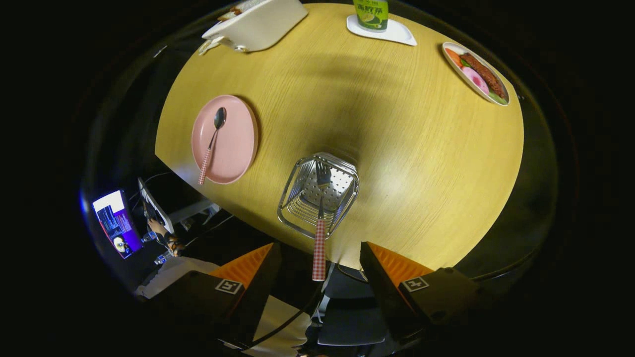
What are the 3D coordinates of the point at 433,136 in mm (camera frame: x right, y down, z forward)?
(183, -91, 208)

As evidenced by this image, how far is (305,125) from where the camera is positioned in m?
0.254

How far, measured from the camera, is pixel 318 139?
0.256 meters

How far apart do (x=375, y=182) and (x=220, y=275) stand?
0.250m

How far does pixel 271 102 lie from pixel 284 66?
0.095 m

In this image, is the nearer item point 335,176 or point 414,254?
point 335,176

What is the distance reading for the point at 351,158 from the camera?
254 millimetres

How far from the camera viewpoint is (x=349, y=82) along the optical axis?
0.214 m

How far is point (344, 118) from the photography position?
237 millimetres

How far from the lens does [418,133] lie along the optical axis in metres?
0.214

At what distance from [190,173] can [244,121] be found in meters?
0.265

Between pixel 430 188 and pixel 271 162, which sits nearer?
pixel 430 188

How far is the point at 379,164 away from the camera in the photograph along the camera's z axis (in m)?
0.246

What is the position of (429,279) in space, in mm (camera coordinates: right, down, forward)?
(63, 63, 62)

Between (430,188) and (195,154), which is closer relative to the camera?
(430,188)

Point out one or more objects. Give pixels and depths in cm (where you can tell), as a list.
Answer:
- lit screen [116, 223]
- spoon [212, 144]: 29.9 cm
- wire cutlery holder [318, 194]
- white container [258, 22]
- fork [320, 223]
- green can [371, 14]

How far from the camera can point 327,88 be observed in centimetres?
22.5

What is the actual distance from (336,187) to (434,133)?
19.8 cm
